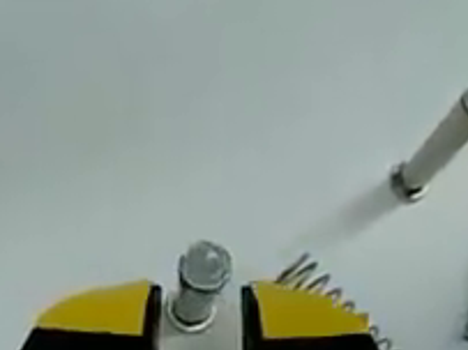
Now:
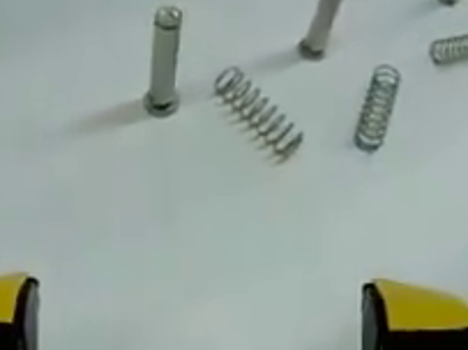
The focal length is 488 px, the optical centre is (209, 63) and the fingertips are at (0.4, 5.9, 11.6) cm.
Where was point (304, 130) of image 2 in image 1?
[395, 332]
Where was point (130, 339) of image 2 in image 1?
out of view
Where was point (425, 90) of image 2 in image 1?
out of view
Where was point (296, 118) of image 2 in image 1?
[386, 313]
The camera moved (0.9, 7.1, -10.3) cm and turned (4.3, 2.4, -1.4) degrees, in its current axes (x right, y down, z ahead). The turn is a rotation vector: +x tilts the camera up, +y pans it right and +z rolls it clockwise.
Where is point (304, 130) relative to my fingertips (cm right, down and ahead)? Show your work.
In image 1: (395, 332)
Lens distortion: too large to triangulate
Depth ≈ 24.0 cm
Right of the camera ≈ 4.8 cm
Down from the camera ≈ 3.4 cm
Offset = (right, down, depth) − fingertips = (4.8, 3.4, 24.0) − (0.4, 5.9, 11.6) = (4.4, -2.5, 12.4) cm
Would the fingertips close on that exact spot? no
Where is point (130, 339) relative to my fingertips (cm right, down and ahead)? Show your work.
In image 1: out of view, so can't triangulate
Depth ≈ 16.0 cm
Right of the camera ≈ -2.9 cm
Down from the camera ≈ 10.4 cm
Offset = (right, down, depth) − fingertips = (-2.9, 10.4, 16.0) − (0.4, 5.9, 11.6) = (-3.3, 4.5, 4.4) cm
Would the fingertips close on that exact spot? no
